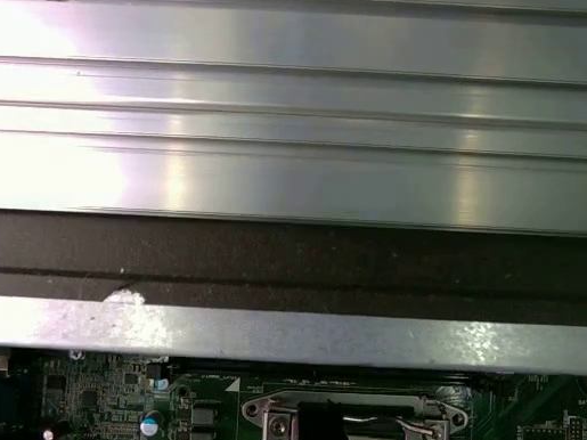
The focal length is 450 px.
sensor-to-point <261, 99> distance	23.6 cm
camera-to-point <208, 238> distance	6.0 cm
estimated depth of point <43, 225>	6.0 cm
